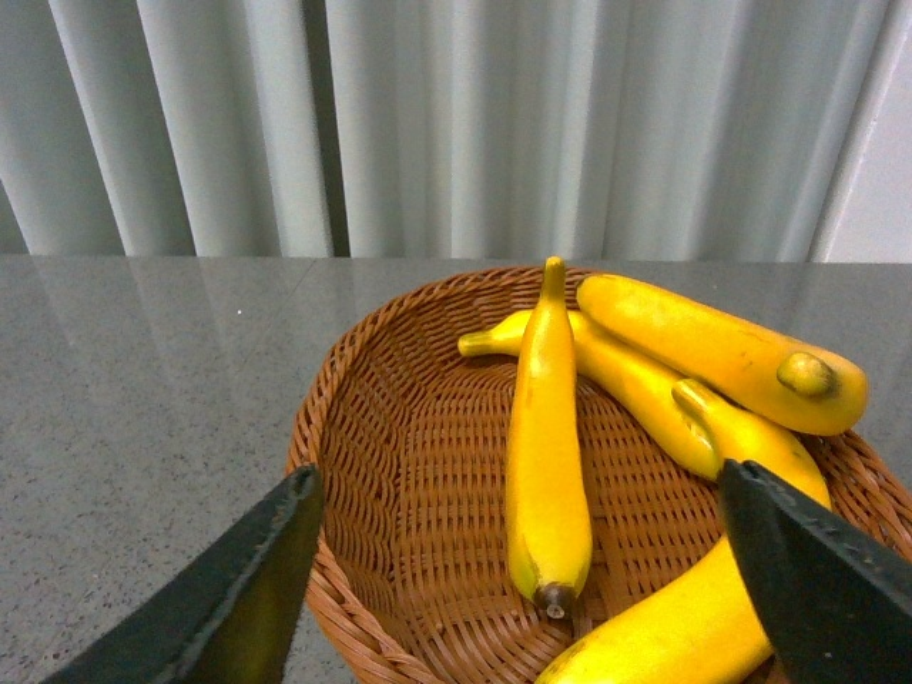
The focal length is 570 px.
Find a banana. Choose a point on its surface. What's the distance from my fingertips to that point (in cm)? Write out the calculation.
Where the fingertips would meet: at (501, 476), depth ≈ 10.0 cm
Banana: at (790, 381), depth ≈ 20.2 cm
Forward = object depth - fingertip depth = 20.2 - 10.0 = 10.2 cm
Right of the fingertips ≈ 11.2 cm
Down from the fingertips ≈ -1.1 cm
Straight-line distance = √(forward² + right² + down²) = √(10.2² + 11.2² + (-1.1)²) = 15.2 cm
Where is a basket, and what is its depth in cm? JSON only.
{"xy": [403, 419], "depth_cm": 35.2}
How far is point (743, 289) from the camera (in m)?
0.555
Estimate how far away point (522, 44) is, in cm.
55.1
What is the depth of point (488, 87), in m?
0.551
